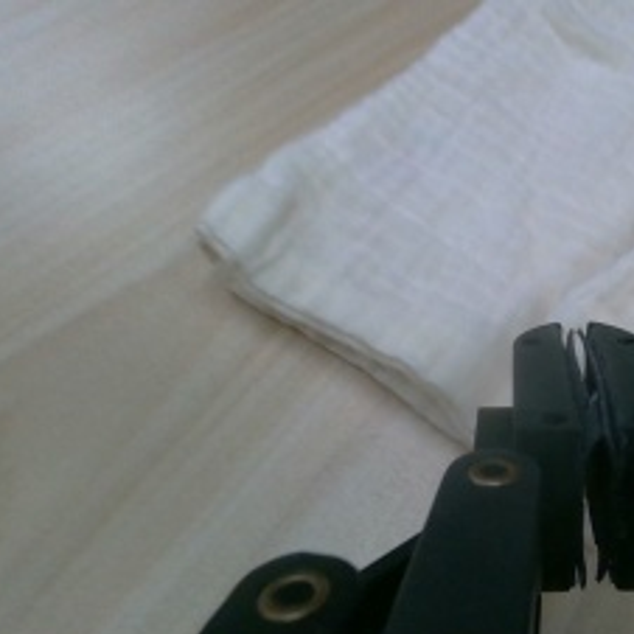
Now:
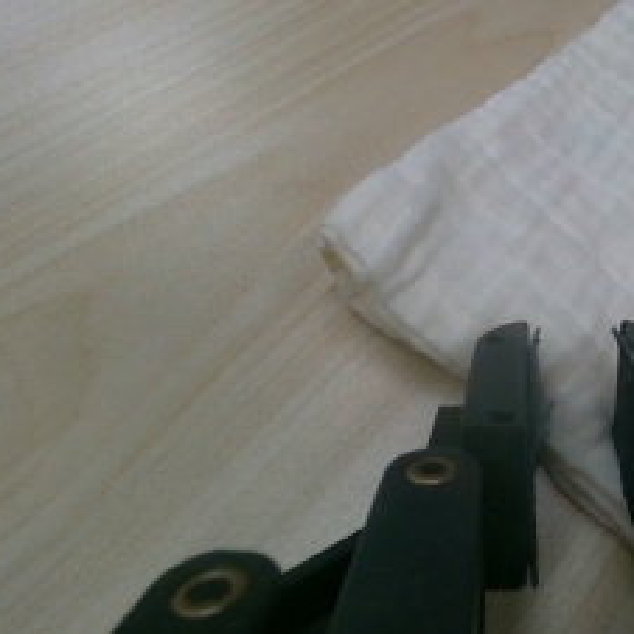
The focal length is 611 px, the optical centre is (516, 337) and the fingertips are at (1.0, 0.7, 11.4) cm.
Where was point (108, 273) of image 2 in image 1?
[29, 387]
